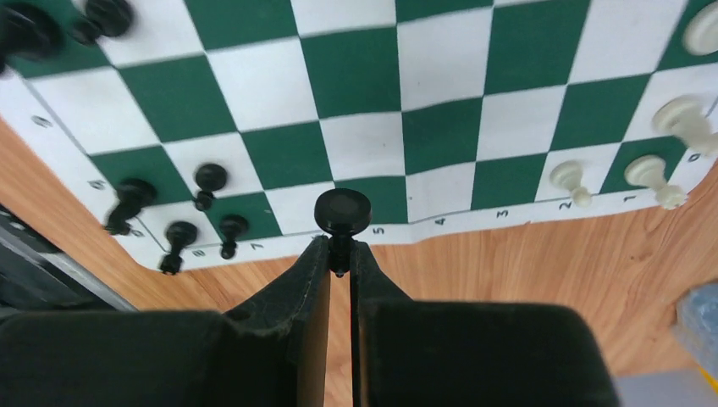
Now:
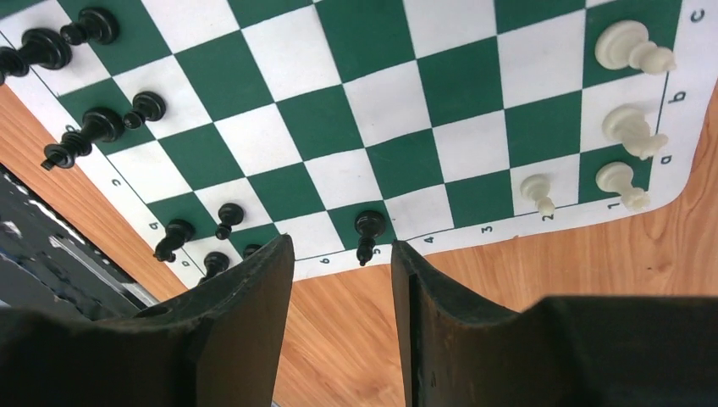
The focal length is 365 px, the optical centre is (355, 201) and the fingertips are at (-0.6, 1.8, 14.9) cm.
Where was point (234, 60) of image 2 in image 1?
out of view
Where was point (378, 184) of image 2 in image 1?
[405, 156]
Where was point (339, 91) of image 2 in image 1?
[390, 33]
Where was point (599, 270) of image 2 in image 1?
[589, 258]
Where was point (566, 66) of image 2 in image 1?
[649, 43]
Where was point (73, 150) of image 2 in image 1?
out of view
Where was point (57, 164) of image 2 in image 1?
out of view
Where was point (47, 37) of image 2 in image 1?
out of view
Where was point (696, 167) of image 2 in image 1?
[713, 167]
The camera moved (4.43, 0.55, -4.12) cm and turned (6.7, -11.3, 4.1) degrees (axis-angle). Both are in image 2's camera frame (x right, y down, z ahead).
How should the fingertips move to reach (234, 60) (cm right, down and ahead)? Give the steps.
Same point in image 1: out of view, so can't triangulate
Depth ≈ 17.5 cm
Right of the camera = (x - centre x) × depth / focal length = (234 - 355) × 17.5 / 365 = -5.8 cm
Down from the camera = (y - centre y) × depth / focal length = (60 - 201) × 17.5 / 365 = -6.8 cm
From the fingertips = (right, down, depth) - fingertips = (-5.8, -6.8, 17.5) - (-0.6, 1.8, 14.9) = (-5.2, -8.6, 2.6) cm
Would closing now pinch that exact spot? no
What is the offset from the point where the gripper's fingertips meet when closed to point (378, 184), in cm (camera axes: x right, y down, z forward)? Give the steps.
Same point in image 1: (405, 156)
Lens distortion: small
With the camera's turn undone = (405, 156) rotated by (-6.7, 11.3, -4.1) degrees = (479, 192)
Shift in x = 479 - 378 = 101 px
Pixels from centre = 479 - 355 = 124 px
Depth = (focal length × move right - pixels from centre × move ahead) / shift = (365 × 4.43 - 124 × (-4.12)) / 101 = (1616.95 - (-510.88)) / 101 = 2127.83 / 101 = 21.1 cm
Right of the camera = (x - centre x) × depth / focal length = (378 - 355) × 21.1 / 365 = 1.3 cm
Down from the camera = (y - centre y) × depth / focal length = (184 - 201) × 21.1 / 365 = -1.0 cm
From the fingertips = (right, down, depth) - fingertips = (1.3, -1.0, 21.1) - (-0.6, 1.8, 14.9) = (1.9, -2.8, 6.2) cm
Would closing now pinch that exact spot? no
